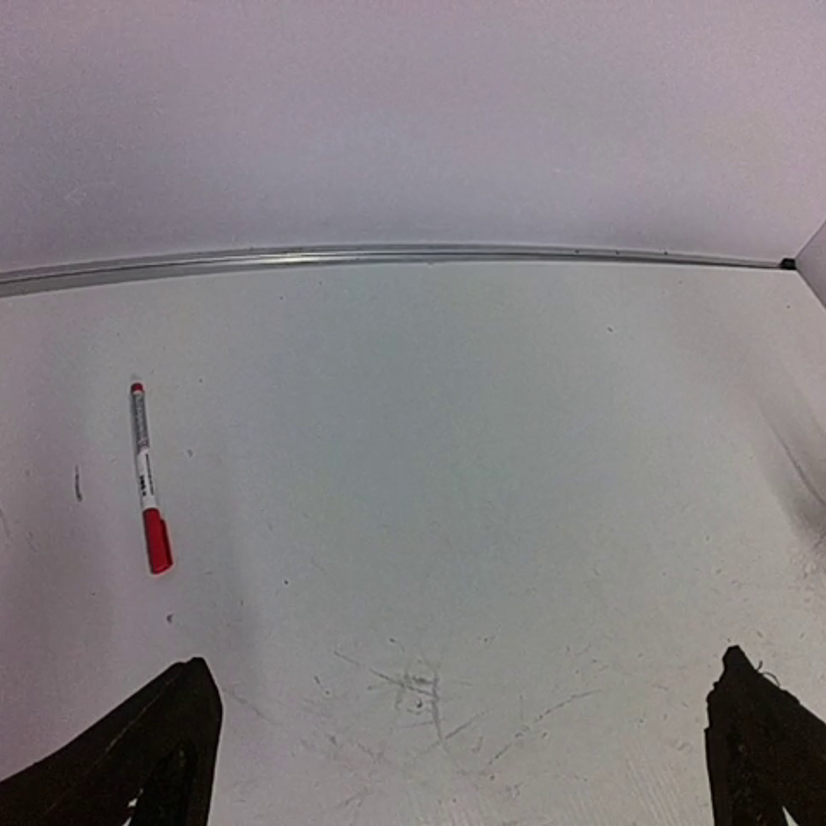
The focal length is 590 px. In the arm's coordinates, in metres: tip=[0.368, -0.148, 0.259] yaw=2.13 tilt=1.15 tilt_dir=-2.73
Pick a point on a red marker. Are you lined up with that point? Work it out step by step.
Red marker: at (147, 499)
Spot straight below the gripper: (327, 763)
Gap right in the picture ≈ -0.136 m
Gap up in the picture ≈ 0.144 m
Picture right, in the arm's axes = (cos(yaw), sin(yaw)) = (cos(2.13), sin(2.13)) = (-0.531, 0.848)
Picture up, in the arm's axes = (-sin(yaw), cos(yaw)) = (-0.848, -0.531)
Move = gap right · picture right + gap up · picture up = -0.136 · (-0.531, 0.848) + 0.144 · (-0.848, -0.531) = (-0.050, -0.192) m
New position = tip + move = (0.368, -0.148) + (-0.050, -0.192) = (0.318, -0.340) m
Length of the move = √((-0.050)² + (-0.192)²) = 0.198 m
Lined up (within 0.02 m)? 0.198 ≥ 0.02, so no
